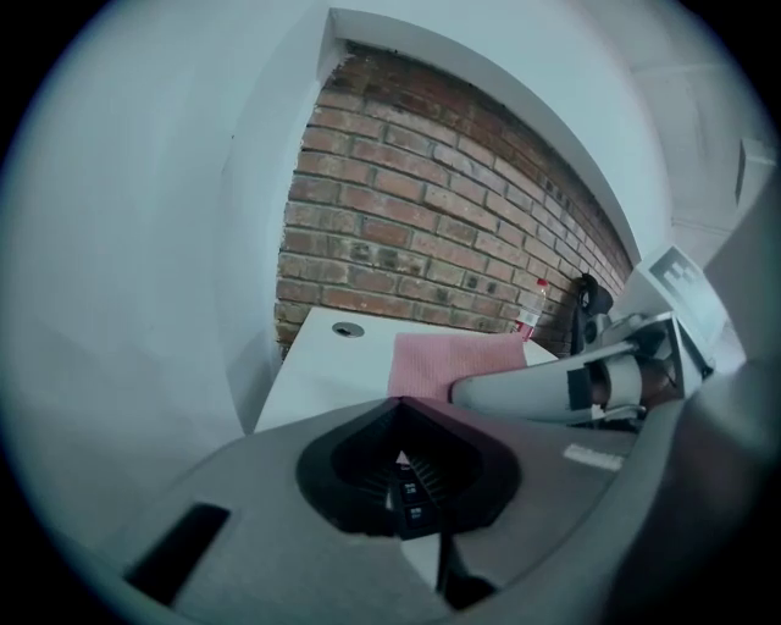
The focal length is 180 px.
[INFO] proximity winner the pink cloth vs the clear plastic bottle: pink cloth
